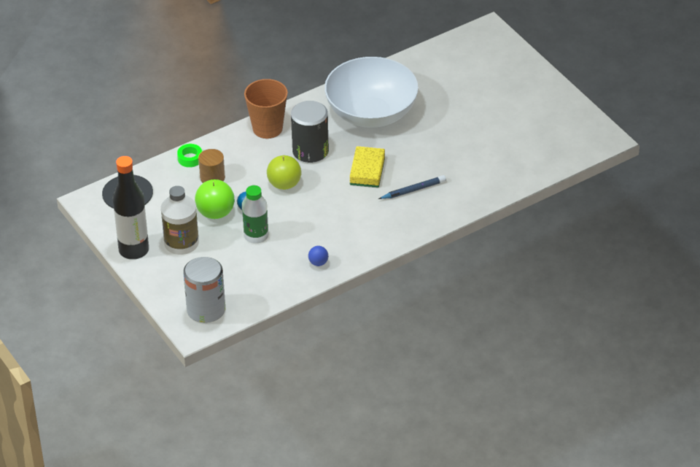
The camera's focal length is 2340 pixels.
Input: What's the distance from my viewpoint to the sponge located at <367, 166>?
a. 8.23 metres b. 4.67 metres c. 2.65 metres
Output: b
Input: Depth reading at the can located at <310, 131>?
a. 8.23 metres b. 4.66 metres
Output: b
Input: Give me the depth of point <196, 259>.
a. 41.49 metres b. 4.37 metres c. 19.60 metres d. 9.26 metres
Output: b
